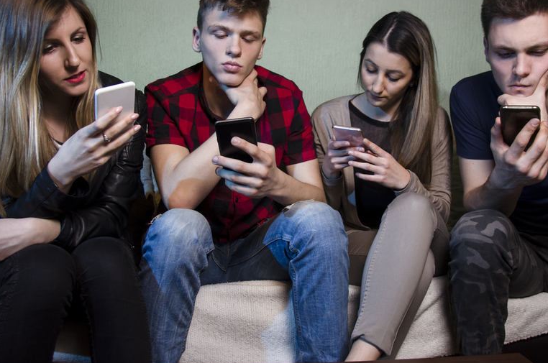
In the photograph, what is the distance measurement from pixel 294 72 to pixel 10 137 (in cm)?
107

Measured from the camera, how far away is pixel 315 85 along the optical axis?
1830 millimetres

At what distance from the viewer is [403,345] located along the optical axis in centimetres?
114

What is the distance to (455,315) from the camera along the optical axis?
108 centimetres

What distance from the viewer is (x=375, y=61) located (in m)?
1.33

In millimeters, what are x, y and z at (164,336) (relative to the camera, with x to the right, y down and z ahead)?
(-228, 323, 1037)

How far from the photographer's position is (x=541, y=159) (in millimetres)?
1006

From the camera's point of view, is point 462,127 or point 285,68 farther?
point 285,68

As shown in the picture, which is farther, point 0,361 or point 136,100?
point 136,100

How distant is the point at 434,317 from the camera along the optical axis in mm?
1143

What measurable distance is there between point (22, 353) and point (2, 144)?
0.42m

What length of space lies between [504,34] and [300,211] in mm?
661

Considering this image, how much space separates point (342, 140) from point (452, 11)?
984mm

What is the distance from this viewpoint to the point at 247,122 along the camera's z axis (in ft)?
3.21

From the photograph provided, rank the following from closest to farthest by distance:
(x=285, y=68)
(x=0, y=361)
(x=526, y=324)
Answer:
(x=0, y=361)
(x=526, y=324)
(x=285, y=68)

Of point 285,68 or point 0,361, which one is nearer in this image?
point 0,361

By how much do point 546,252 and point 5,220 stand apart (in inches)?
48.1

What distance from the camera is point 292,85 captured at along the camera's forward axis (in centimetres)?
137

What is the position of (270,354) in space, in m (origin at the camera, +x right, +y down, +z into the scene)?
(-0.01, 0.40, 1.13)

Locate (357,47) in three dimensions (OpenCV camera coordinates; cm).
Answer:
(32, -51, 180)

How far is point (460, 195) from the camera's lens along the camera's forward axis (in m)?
1.59

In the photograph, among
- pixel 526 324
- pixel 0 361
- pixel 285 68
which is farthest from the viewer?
pixel 285 68

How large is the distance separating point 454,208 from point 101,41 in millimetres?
1369
